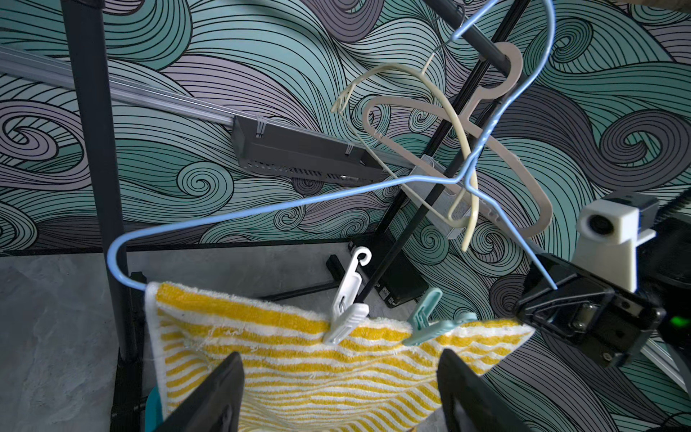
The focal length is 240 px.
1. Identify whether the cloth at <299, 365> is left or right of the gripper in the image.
Left
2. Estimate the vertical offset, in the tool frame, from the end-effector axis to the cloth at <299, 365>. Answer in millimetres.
Down 83 millimetres
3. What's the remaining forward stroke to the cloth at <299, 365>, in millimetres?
About 52 millimetres
